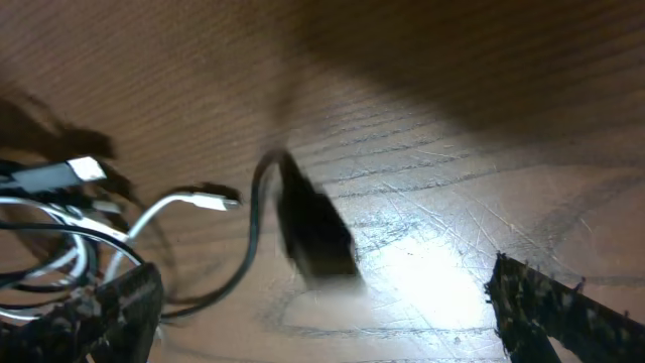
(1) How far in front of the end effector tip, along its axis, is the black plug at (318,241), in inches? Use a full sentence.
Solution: Looking down the gripper's axis, the fingertips are behind the black plug at (318,241) by 2.6 inches.
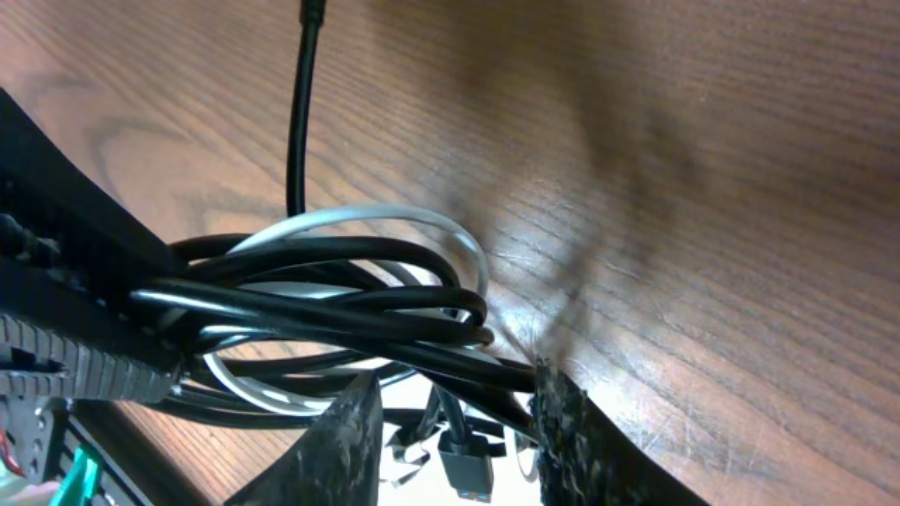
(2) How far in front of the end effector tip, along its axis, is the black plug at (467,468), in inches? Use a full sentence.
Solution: Looking down the gripper's axis, the fingertips are behind the black plug at (467,468) by 0.8 inches.
